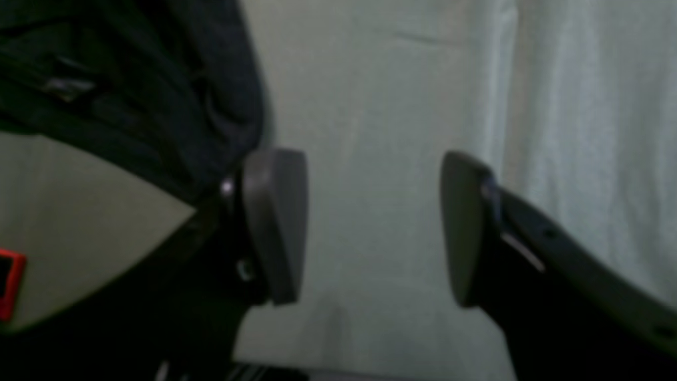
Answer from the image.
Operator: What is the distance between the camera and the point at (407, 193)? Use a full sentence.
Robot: Measured from the camera, the point at (407, 193) is 7.6 inches away.
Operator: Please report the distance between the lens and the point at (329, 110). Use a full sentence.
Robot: Seen from the camera, the point at (329, 110) lies at a depth of 7.9 inches.
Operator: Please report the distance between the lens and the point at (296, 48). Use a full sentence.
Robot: The point at (296, 48) appears at a camera distance of 8.2 inches.
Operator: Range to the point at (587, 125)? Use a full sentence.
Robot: The range from the camera to the point at (587, 125) is 7.7 inches.
